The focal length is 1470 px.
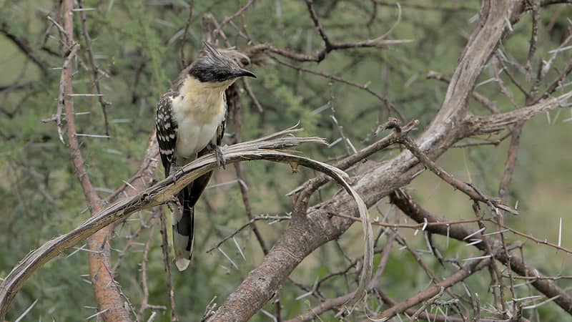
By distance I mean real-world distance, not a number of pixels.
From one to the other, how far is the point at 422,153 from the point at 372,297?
1.57m

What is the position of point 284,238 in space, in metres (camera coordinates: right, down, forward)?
(0.00, 0.29, 5.46)

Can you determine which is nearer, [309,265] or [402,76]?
[402,76]

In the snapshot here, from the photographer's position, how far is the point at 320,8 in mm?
10562

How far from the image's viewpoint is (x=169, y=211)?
21.8ft

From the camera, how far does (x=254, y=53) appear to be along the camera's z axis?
731cm

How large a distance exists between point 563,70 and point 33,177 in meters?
3.34

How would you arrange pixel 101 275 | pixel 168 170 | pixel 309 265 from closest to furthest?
pixel 101 275, pixel 168 170, pixel 309 265

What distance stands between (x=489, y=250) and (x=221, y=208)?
13.5ft

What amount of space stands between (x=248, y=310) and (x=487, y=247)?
1.50 metres

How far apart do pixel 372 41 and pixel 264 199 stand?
7.78 ft

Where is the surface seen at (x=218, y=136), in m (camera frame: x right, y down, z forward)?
(-0.29, -0.11, 6.37)

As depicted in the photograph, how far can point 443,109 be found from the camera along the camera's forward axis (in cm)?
623

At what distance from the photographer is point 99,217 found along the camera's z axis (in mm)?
4680

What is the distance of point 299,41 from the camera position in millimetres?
10078

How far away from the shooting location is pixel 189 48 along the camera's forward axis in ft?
34.3

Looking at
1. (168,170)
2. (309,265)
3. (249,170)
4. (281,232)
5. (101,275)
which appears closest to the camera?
(101,275)

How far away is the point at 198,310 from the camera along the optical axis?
33.8 ft

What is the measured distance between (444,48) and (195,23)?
9.20 feet

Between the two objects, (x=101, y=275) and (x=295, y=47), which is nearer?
(x=101, y=275)

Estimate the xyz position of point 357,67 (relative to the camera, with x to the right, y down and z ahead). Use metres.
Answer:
(0.52, -0.68, 10.75)

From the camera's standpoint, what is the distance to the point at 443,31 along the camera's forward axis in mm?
11547

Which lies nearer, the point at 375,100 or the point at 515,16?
the point at 515,16
